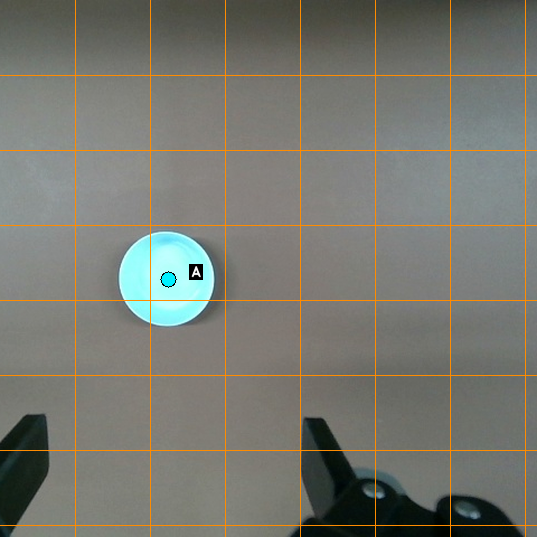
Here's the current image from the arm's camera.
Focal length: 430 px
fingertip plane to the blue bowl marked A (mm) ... 422
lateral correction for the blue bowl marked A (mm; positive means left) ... +38
